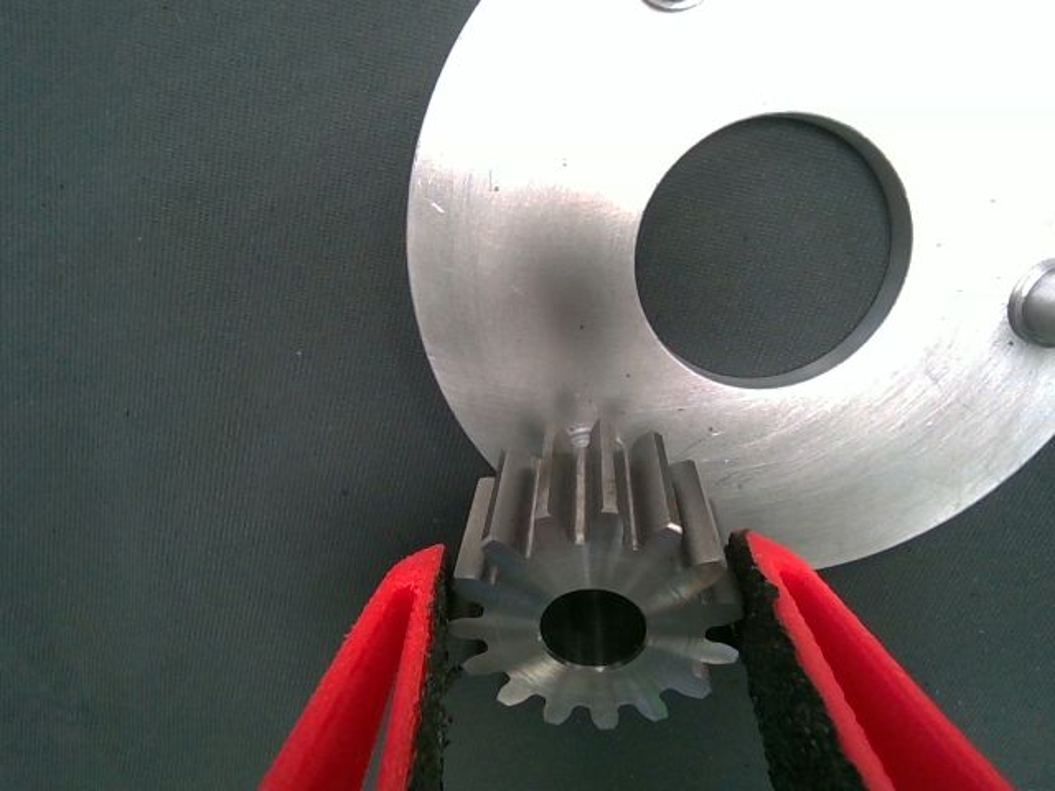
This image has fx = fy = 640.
How wide does the hand have to open to take the planetary gear?
A. 3.8 cm
B. 2.5 cm
A
Estimate how far from the lens the round disc is.
A. 11.7 cm
B. 16.7 cm
A
Report the depth value at the planetary gear.
A. 9.4 cm
B. 31.5 cm
C. 17.2 cm
A
